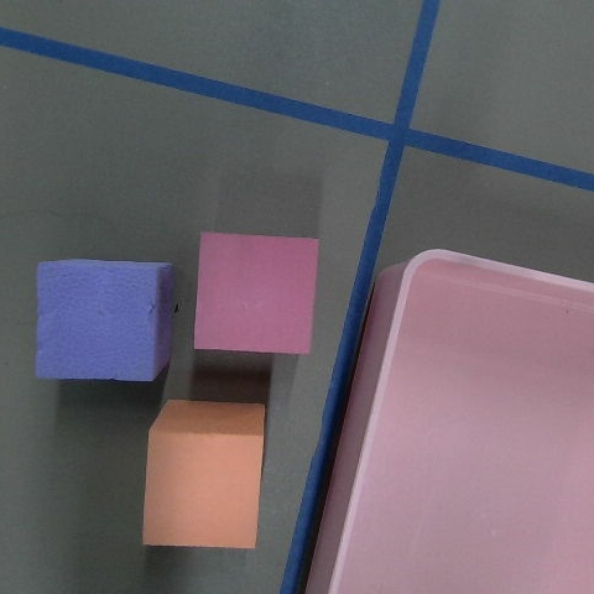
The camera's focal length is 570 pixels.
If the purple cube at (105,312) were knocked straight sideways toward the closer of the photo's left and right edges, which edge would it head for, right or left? left
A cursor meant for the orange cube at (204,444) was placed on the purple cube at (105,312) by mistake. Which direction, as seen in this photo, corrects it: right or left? right
